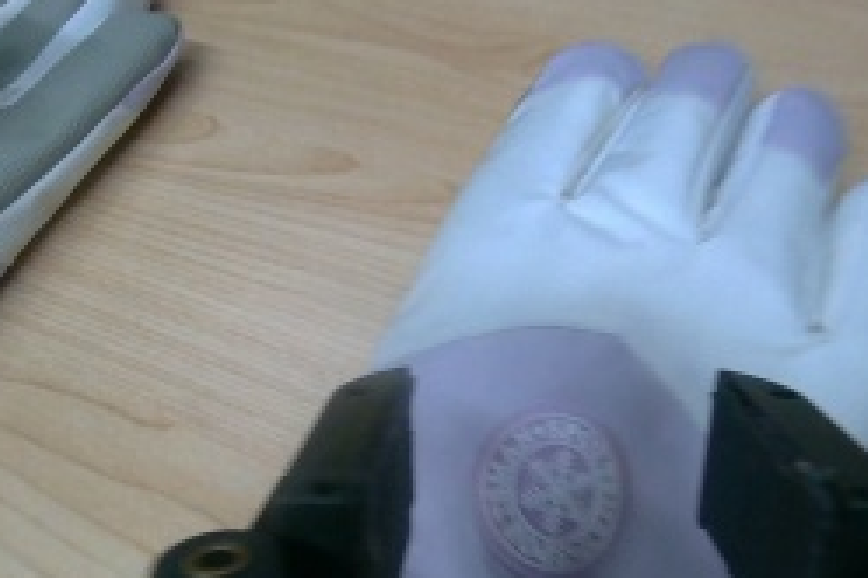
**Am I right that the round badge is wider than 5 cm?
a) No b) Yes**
a) No

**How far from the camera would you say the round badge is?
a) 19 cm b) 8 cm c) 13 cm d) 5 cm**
c) 13 cm

